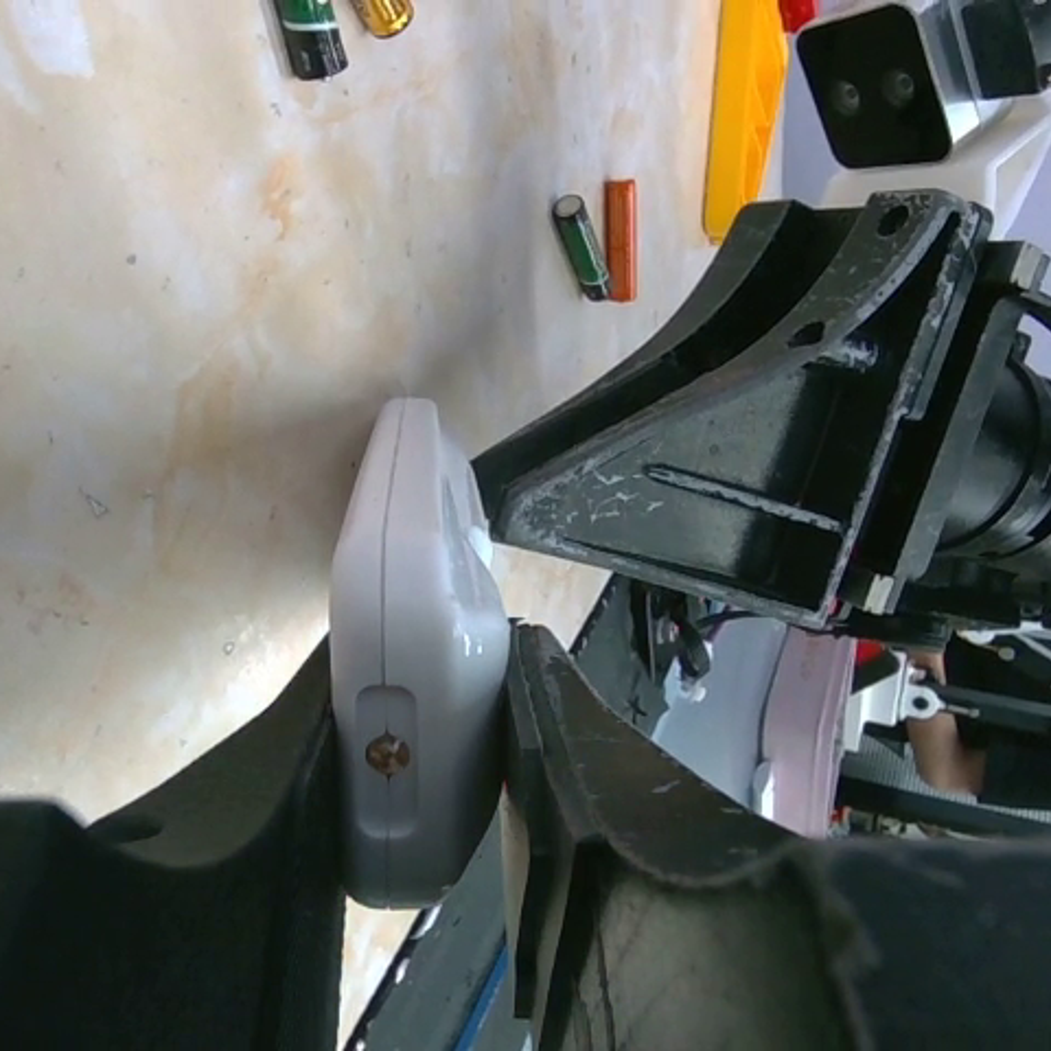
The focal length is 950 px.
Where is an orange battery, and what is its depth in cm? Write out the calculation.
Position in the image: (620, 191)
Edge pixels: (620, 180), (620, 301)
Apparent size = 301 - 180 = 121 px
Actual size ≈ 4.2 cm
Distance = focal length · actual size / apparent size = 950 · 4.2 / 121 = 33.0 cm
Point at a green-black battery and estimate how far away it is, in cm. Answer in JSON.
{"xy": [576, 231], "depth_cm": 30.6}
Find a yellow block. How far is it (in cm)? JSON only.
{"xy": [749, 53], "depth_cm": 44.8}
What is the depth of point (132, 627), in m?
0.165
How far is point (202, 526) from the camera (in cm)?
17.7
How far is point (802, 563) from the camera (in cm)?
22.2
